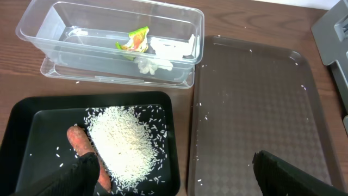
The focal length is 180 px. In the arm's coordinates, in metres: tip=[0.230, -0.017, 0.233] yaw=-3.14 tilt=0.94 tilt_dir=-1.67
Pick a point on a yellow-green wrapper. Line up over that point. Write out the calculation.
Yellow-green wrapper: at (136, 41)
Where the gripper would land: (155, 179)
Gap right in the picture ~ -0.063 m
Gap up in the picture ~ 0.291 m
Picture right, in the arm's axes = (cos(yaw), sin(yaw)) = (cos(-3.14), sin(-3.14)) = (-1.000, -0.002)
Picture up, in the arm's axes = (-sin(yaw), cos(yaw)) = (0.002, -1.000)
Move = gap right * picture right + gap up * picture up = -0.063 * (-1.000, -0.002) + 0.291 * (0.002, -1.000) = (0.064, -0.291) m
New position = tip + move = (0.230, -0.017) + (0.064, -0.291) = (0.294, -0.308) m
Distance to move = sqrt(0.064**2 + (-0.291)**2) = 0.298 m
Lined up before the move (within 0.02 m)? 0.298 >= 0.02, so no
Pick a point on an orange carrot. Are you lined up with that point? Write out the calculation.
Orange carrot: at (81, 144)
Where the gripper would land: (155, 179)
Gap right in the picture ~ -0.127 m
Gap up in the picture ~ 0.050 m
Picture right, in the arm's axes = (cos(yaw), sin(yaw)) = (cos(-3.14), sin(-3.14)) = (-1.000, -0.002)
Picture up, in the arm's axes = (-sin(yaw), cos(yaw)) = (0.002, -1.000)
Move = gap right * picture right + gap up * picture up = -0.127 * (-1.000, -0.002) + 0.050 * (0.002, -1.000) = (0.127, -0.050) m
New position = tip + move = (0.230, -0.017) + (0.127, -0.050) = (0.357, -0.067) m
Distance to move = sqrt(0.127**2 + (-0.050)**2) = 0.136 m
Lined up (within 0.02 m)? 0.136 >= 0.02, so no
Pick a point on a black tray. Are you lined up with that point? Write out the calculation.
Black tray: at (21, 125)
Where the gripper would land: (155, 179)
Gap right in the picture ~ -0.239 m
Gap up in the picture ~ 0.081 m
Picture right, in the arm's axes = (cos(yaw), sin(yaw)) = (cos(-3.14), sin(-3.14)) = (-1.000, -0.002)
Picture up, in the arm's axes = (-sin(yaw), cos(yaw)) = (0.002, -1.000)
Move = gap right * picture right + gap up * picture up = -0.239 * (-1.000, -0.002) + 0.081 * (0.002, -1.000) = (0.239, -0.081) m
New position = tip + move = (0.230, -0.017) + (0.239, -0.081) = (0.469, -0.098) m
Distance to move = sqrt(0.239**2 + (-0.081)**2) = 0.252 m
Lined up (within 0.02 m)? 0.252 >= 0.02, so no
